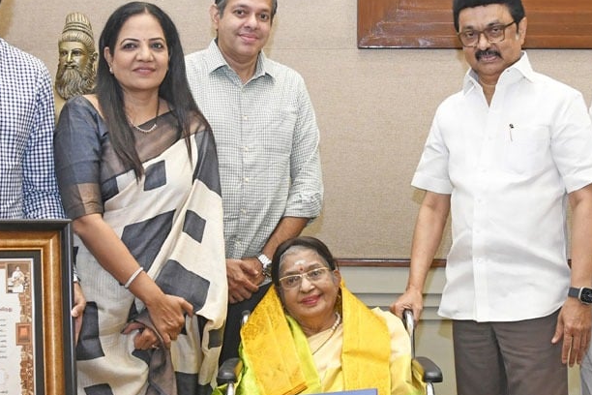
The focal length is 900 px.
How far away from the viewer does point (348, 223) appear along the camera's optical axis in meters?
4.10

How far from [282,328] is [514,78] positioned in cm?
109

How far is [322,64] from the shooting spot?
4081mm

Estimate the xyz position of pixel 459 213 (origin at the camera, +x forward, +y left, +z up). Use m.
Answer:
(3.05, -0.54, -0.05)

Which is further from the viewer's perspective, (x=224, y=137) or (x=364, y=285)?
(x=364, y=285)

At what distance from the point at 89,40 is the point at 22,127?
1.08 metres

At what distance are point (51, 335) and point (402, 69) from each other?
229 centimetres

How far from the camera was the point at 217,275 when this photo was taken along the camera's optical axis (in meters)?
2.75

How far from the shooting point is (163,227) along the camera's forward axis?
270 centimetres

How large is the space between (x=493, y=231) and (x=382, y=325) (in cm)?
47

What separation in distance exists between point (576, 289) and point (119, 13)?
5.40ft

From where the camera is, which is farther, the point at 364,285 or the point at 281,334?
the point at 364,285

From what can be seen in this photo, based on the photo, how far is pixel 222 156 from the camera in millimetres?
3069

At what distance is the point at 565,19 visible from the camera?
412 centimetres

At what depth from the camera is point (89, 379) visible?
8.70ft

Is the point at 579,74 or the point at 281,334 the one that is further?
the point at 579,74

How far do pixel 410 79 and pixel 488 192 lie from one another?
126cm

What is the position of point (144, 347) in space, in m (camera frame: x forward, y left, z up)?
(2.69, 0.46, -0.45)

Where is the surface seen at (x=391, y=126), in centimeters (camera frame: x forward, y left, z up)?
(411, -43, 32)

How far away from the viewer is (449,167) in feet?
10.2

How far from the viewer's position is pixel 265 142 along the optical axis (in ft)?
10.2
